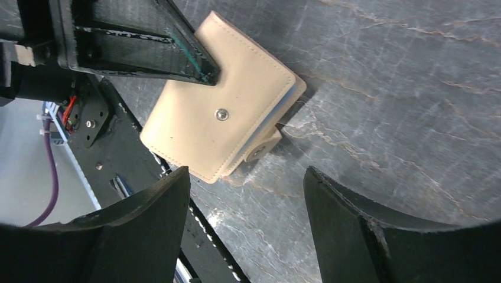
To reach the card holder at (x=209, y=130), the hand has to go left.
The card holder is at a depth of one hundred eighty-two millimetres.
